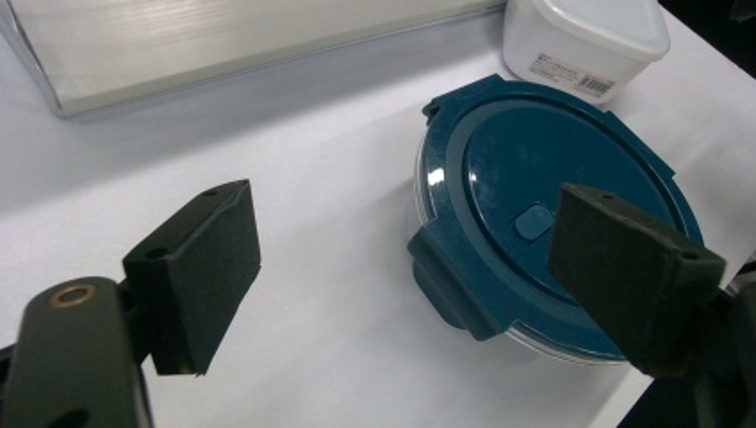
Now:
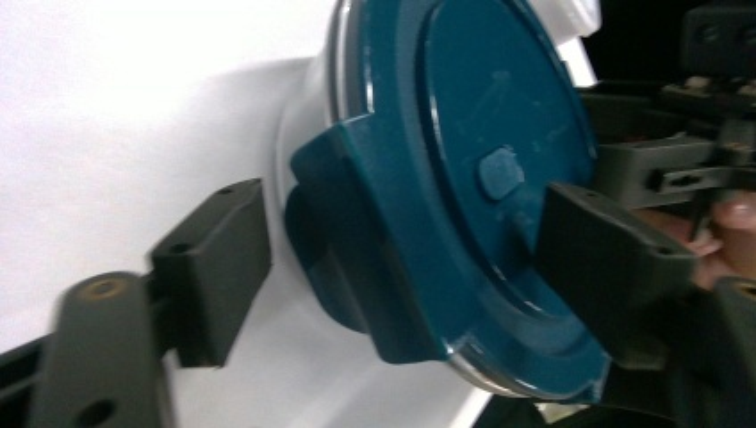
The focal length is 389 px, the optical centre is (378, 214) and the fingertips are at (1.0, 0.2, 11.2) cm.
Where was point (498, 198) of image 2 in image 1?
[533, 238]
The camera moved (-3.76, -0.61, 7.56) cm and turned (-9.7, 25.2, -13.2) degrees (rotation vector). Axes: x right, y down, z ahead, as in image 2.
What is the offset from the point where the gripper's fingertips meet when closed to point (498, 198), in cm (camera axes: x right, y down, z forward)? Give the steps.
Same point in image 1: (533, 238)
Lens distortion: small
Corrected for the turn = (533, 238) rotated by (9.7, -25.2, 13.2) degrees = (354, 185)
Disparity in x = 354 - 498 = -144 px
Pixels from centre = 354 - 378 = -24 px
Depth = (focal length · move right - pixels from centre · move ahead) / disparity = (389 · (-3.76) - (-24) · 7.56) / (-144) = (-1462.64 - (-181.44)) / (-144) = -1281.2 / (-144) = 8.9 cm
Right of the camera = (x - centre x) · depth / focal length = (498 - 378) · 8.9 / 389 = 2.7 cm
Down from the camera = (y - centre y) · depth / focal length = (198 - 214) · 8.9 / 389 = -0.4 cm
From the fingertips = (right, down, depth) - fingertips = (2.7, -0.4, 8.9) - (1.0, 0.2, 11.2) = (1.7, -0.6, -2.3) cm
Would closing now pinch that exact spot? maybe
